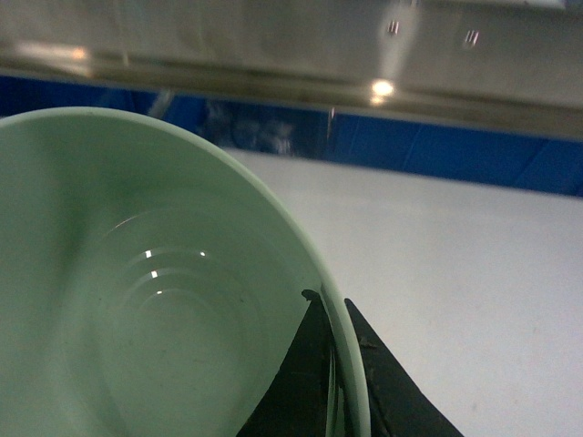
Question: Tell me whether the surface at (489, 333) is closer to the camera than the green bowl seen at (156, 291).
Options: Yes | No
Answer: No

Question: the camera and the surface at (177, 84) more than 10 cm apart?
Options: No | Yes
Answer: Yes

